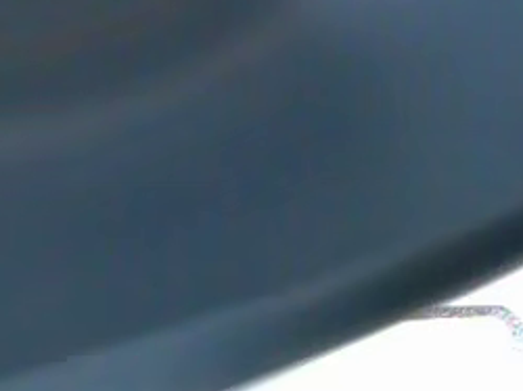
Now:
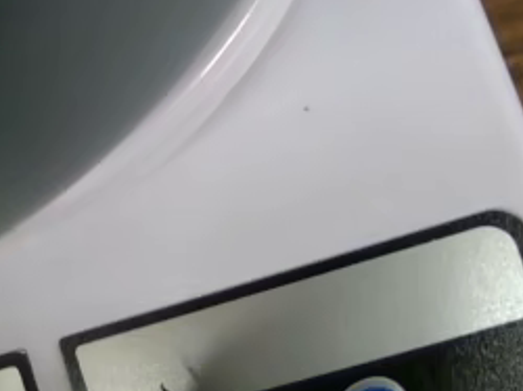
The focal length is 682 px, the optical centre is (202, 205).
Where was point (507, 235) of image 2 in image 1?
[506, 332]
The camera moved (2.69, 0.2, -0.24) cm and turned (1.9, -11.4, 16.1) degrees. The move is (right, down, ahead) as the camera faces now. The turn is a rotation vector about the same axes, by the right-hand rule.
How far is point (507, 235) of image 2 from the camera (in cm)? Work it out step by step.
Same point in image 1: (506, 332)
Lens distortion: small
With the camera's turn undone = (506, 332) rotated by (-1.9, 11.4, -16.1) degrees = (719, 251)
Shift in x = 719 - 507 = 212 px
Pixels from centre = 719 - 202 = 517 px
Depth = (focal length · move right - pixels from centre · move ahead) / shift = (682 · 2.69 - 517 · (-0.24)) / 212 = (1834.58 - (-124.08)) / 212 = 1958.66 / 212 = 9.2 cm
